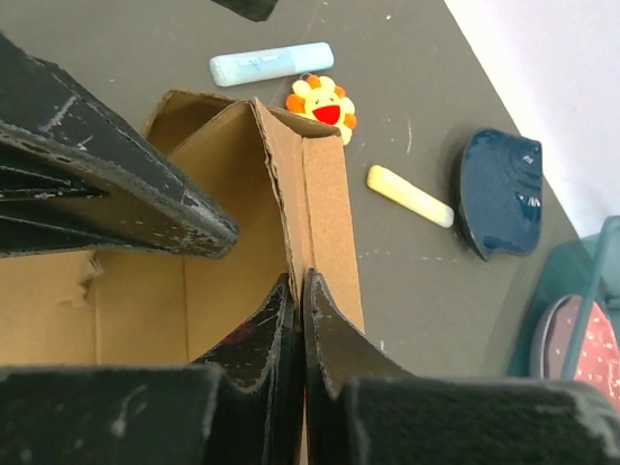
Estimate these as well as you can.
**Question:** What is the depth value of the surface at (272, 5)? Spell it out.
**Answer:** Fifteen centimetres

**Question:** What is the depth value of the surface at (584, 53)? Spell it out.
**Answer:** Fifty-two centimetres

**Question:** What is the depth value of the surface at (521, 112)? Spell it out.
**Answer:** Sixty centimetres

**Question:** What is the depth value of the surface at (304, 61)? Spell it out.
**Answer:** Thirty-eight centimetres

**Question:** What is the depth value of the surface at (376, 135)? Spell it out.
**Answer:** Forty-four centimetres

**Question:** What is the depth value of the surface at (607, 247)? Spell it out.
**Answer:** Fifty-three centimetres

